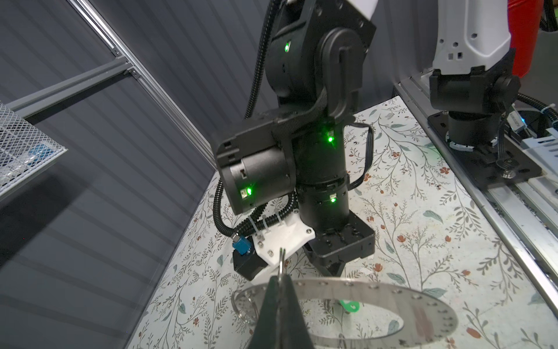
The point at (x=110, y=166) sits 54 cm from the camera.
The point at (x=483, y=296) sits 22 cm from the camera.
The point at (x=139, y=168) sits 60 cm from the camera.
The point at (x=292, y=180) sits 17 cm from the camera.
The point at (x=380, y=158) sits 43 cm from the camera.
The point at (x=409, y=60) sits 55 cm from the camera.
